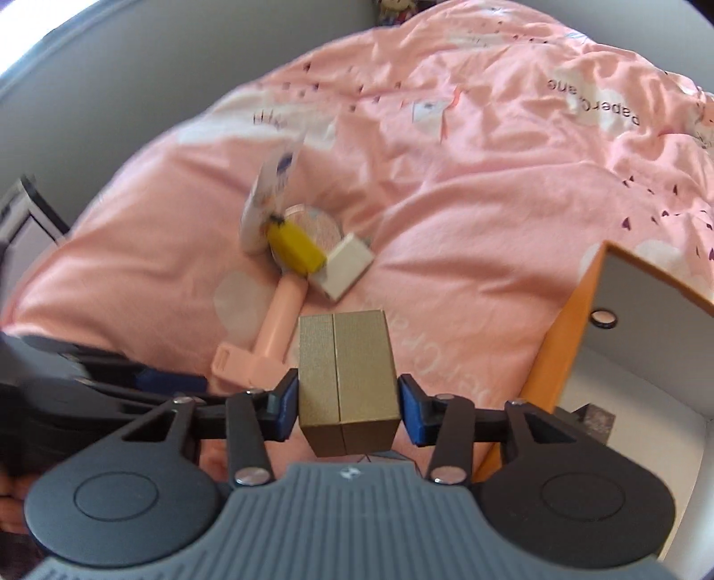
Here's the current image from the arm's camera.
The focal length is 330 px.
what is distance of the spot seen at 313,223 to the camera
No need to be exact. The depth is 324 mm.
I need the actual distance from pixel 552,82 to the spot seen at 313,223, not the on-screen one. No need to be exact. ~431 mm
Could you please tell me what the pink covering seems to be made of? It seems to be made of a soft, wrinkled fabric.
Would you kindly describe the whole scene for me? A dark gripper is holding a gold, box-shaped object above pink printed bedding. A few small items, including a yellow one and a white one, lie in a pile on the bedding. On the right is an open container with an orange outside and a white inside, with a small dark object in it.
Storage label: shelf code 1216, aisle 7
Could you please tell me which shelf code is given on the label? The shelf code is 1216.
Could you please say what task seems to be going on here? The gripper seems to be picking up small objects, perhaps to put them into the open container nearby.
